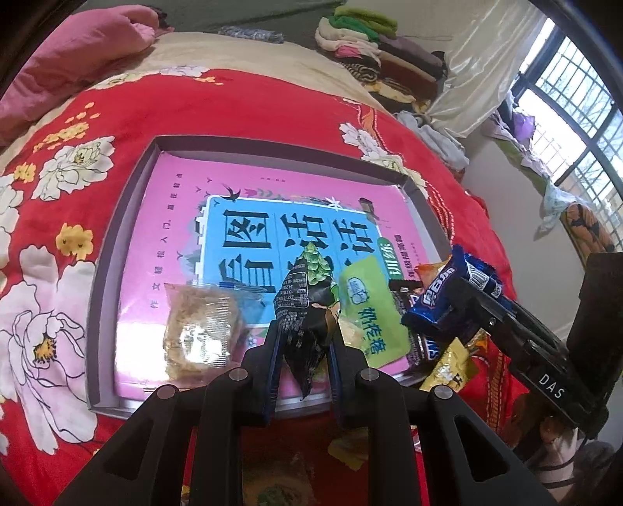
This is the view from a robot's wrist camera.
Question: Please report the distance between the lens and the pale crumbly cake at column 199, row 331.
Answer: 0.108m

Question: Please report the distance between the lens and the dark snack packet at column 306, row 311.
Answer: 0.108m

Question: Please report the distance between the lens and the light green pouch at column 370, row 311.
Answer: 0.170m

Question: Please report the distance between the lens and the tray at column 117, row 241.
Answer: 0.124m

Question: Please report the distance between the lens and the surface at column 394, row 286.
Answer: 0.189m

